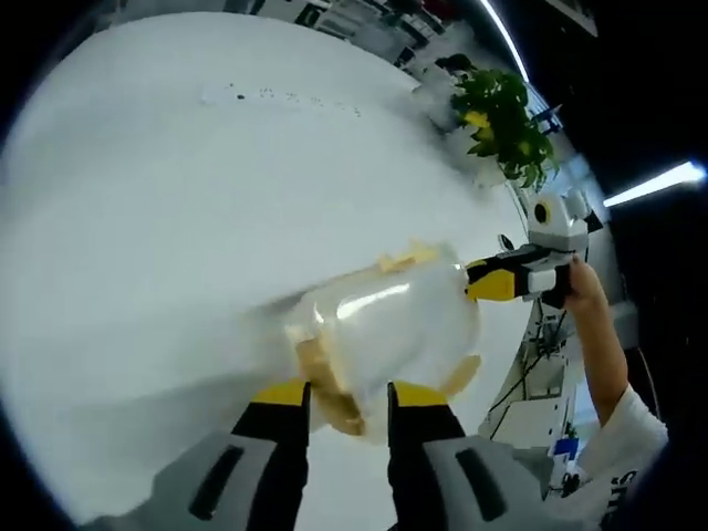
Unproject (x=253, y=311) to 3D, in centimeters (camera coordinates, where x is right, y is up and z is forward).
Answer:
(-7.2, -2.8, 16.2)

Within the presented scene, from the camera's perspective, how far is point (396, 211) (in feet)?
0.976

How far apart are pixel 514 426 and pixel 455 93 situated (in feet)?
8.696

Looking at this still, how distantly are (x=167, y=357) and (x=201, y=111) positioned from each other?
0.813ft

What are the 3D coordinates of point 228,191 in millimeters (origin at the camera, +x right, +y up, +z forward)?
(-106, 71, 174)

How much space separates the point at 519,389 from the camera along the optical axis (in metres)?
1.981

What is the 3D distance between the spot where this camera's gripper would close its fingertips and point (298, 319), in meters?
0.064

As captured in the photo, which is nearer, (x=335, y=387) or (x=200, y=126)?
(x=335, y=387)

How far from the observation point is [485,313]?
1.232ft

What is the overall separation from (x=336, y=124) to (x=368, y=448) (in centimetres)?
40.1

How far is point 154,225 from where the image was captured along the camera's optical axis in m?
0.129

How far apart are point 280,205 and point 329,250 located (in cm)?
6.3

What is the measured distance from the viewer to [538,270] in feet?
0.555

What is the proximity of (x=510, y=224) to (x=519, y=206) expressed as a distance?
58.3 cm

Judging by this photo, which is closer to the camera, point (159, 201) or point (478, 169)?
point (159, 201)

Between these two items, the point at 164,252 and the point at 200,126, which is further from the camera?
the point at 200,126

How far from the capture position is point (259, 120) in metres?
0.213

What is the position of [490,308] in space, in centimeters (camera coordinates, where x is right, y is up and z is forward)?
(27.5, -6.7, 39.8)

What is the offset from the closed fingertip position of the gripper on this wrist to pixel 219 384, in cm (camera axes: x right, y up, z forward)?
(-8.9, -2.6, 0.6)

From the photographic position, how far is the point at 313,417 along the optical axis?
160 mm

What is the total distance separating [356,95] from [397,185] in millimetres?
230

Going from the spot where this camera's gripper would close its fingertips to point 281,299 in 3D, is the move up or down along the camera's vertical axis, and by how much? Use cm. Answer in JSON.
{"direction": "up", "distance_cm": 3.1}

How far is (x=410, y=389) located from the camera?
0.323 feet

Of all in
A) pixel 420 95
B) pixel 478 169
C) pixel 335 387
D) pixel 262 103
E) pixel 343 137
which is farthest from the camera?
pixel 420 95

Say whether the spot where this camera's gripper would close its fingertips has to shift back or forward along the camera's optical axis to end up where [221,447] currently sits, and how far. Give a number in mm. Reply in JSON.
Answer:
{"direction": "back", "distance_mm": 77}

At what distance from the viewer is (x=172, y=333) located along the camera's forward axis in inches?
4.78

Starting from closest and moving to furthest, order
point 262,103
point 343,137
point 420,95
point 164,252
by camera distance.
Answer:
point 164,252
point 262,103
point 343,137
point 420,95
